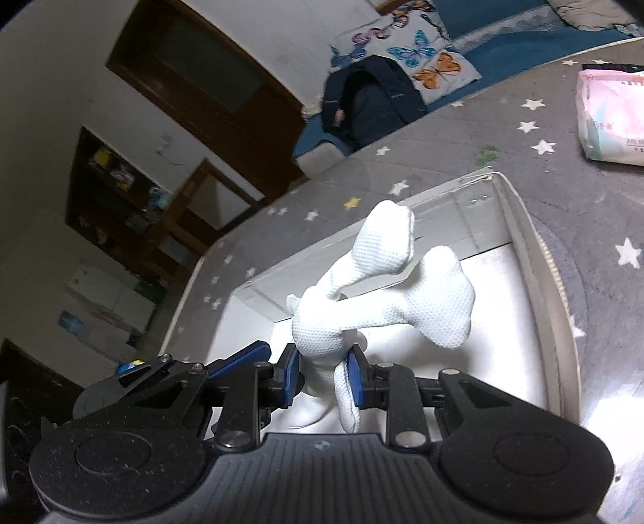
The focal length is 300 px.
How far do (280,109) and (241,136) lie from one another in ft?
1.630

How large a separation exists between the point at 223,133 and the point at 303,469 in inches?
103.80

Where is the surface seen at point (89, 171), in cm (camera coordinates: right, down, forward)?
(-280.7, -129.6, 262.7)

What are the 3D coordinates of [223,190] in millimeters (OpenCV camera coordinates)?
(-911, -818, 2597)

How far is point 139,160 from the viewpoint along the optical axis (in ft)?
7.800

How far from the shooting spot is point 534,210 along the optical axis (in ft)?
0.646

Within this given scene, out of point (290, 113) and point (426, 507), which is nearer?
point (426, 507)

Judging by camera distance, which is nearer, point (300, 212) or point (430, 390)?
point (430, 390)

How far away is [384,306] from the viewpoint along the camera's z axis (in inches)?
4.22

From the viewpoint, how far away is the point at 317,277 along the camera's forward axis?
0.275 meters

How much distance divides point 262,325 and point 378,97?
1.067 meters

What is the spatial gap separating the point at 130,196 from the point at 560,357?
3.706 metres

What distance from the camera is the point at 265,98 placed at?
6.426 ft

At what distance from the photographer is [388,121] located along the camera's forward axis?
106.1cm

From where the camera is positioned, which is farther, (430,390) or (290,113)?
(290,113)

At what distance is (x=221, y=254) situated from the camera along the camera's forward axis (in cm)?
67.6

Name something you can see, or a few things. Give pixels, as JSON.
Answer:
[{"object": "pink packet", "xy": [612, 117]}]

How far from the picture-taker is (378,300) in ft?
0.360
